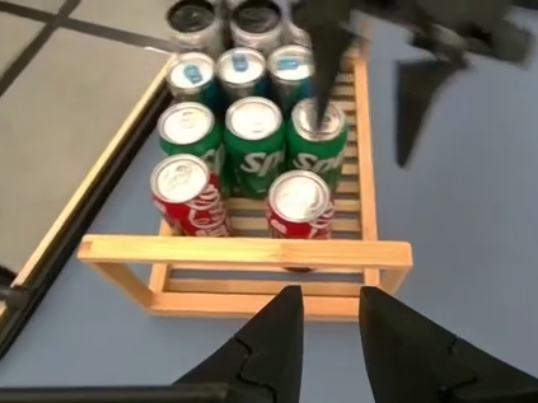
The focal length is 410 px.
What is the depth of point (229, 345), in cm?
7.2
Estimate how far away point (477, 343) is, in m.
0.44
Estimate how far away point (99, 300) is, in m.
0.47
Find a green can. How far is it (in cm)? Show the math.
Pixel: (253, 134)
Opposite edges: (227, 148), (284, 148)
Apparent span = 284 − 227 = 57 px
Physical span ≈ 5.9 cm
Depth = focal length × physical span ÷ apparent span = 410 × 5.9 ÷ 57 = 42.4 cm
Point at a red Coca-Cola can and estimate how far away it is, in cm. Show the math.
Pixel: (185, 186)
Opposite edges: (157, 206), (219, 191)
Apparent span = √((219 − 157)² + (206 − 191)²) = 64 px
Physical span ≈ 6.0 cm
Depth = focal length × physical span ÷ apparent span = 410 × 6.0 ÷ 64 = 38.4 cm
